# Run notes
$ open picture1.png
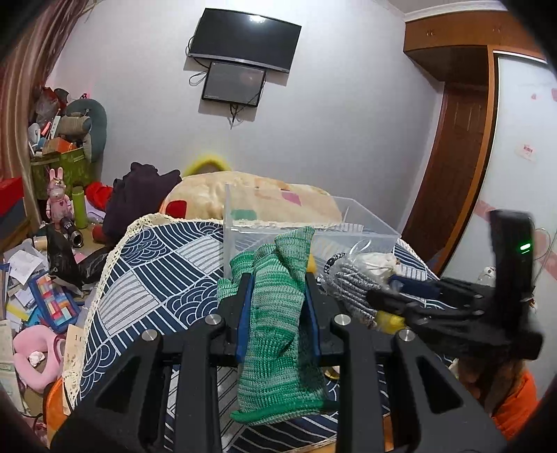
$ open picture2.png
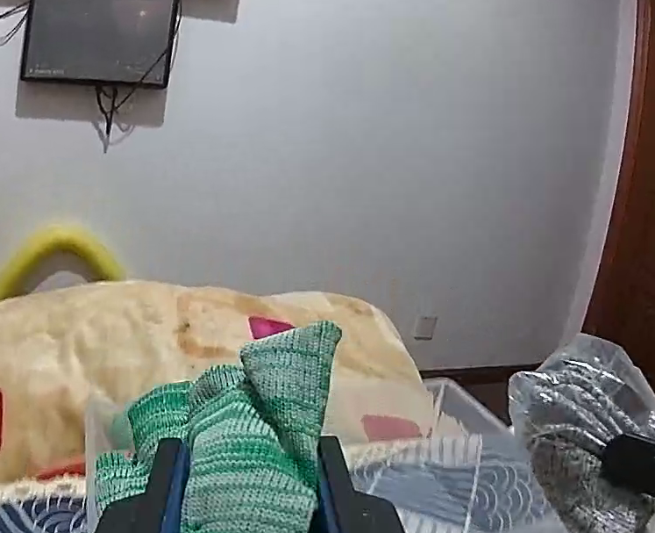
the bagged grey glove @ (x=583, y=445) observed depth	16.6 centimeters
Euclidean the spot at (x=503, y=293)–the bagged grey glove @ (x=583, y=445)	209.1 centimeters
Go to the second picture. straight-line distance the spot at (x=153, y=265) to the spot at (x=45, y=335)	89.2 centimeters
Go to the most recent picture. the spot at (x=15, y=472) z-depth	48.6 centimeters
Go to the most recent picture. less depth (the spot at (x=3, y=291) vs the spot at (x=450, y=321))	the spot at (x=3, y=291)
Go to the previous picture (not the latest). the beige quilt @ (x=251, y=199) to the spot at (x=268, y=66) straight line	132.9 centimeters
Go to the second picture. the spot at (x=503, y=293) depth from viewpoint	215.6 centimeters
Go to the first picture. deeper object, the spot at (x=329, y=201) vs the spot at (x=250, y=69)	the spot at (x=250, y=69)
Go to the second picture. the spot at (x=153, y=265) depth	152.9 centimeters
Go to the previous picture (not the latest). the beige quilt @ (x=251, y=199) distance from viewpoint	37.5 centimeters
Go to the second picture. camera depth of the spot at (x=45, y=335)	65.2 centimeters
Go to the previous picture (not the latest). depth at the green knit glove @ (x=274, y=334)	8.7 centimeters
